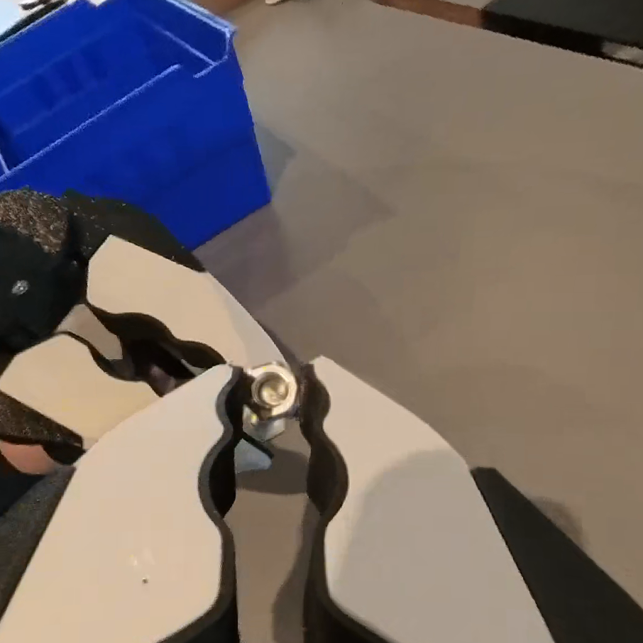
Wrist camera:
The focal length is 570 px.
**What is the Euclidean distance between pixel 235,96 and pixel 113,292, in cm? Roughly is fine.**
roughly 19 cm

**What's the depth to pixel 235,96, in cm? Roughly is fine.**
roughly 34 cm

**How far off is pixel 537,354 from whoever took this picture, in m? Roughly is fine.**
roughly 0.26 m

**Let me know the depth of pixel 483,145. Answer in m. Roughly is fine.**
roughly 0.37 m

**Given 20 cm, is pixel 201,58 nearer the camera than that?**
no

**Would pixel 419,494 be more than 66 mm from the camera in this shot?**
yes

